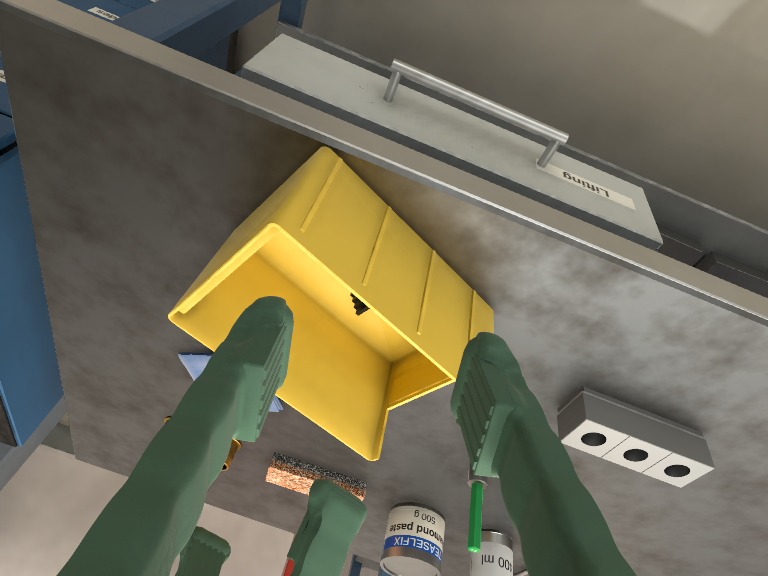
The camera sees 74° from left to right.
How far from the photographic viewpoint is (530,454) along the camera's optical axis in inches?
4.86

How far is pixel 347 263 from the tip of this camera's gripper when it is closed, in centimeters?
18.8

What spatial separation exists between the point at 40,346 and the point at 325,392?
626mm

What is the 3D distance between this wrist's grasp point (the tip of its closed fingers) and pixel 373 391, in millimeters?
368

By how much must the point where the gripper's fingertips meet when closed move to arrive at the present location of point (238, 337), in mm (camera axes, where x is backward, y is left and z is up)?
(25, 40, 10)

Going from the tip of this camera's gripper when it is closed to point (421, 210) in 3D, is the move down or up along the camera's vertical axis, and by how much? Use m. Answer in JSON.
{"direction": "up", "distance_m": 0.093}

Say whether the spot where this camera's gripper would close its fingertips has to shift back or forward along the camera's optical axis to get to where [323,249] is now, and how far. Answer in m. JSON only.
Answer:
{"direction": "forward", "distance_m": 0.169}

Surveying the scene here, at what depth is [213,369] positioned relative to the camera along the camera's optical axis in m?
0.132

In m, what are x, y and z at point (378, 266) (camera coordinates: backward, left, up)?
(-0.384, 0.004, 0.016)

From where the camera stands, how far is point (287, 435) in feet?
2.391

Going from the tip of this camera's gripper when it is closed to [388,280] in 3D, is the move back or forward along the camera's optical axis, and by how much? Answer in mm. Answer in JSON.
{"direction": "forward", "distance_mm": 210}

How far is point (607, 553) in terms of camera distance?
97mm

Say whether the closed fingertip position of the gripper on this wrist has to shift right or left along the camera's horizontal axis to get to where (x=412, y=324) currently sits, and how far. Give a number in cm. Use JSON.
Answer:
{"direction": "right", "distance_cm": 2.5}

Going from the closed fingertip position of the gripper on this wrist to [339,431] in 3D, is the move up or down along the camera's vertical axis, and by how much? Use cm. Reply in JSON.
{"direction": "down", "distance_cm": 11.0}

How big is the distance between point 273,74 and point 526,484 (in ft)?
1.534

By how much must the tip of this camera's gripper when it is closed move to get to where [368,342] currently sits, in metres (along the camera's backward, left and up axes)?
(-0.384, 0.014, -0.035)

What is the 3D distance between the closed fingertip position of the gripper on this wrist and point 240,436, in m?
0.053

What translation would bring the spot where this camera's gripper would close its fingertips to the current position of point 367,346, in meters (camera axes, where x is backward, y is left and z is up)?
(-0.382, 0.015, -0.040)

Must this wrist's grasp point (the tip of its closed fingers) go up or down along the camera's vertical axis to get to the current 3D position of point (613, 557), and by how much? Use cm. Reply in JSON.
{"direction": "down", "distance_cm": 2.6}

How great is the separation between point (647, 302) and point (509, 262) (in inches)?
5.15
